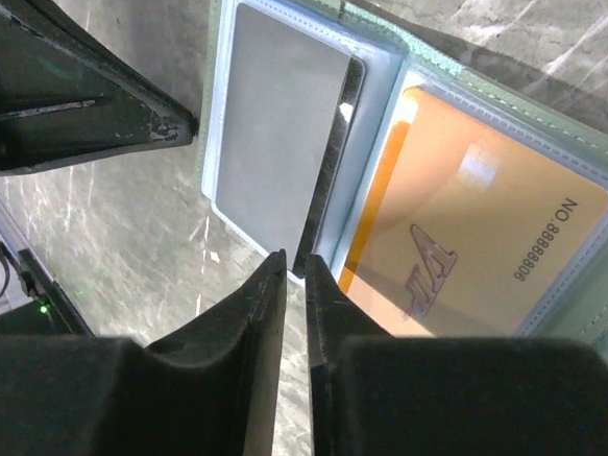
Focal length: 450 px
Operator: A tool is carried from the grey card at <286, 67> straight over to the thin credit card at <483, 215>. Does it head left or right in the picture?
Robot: Right.
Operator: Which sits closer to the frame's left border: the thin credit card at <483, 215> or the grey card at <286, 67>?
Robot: The grey card.
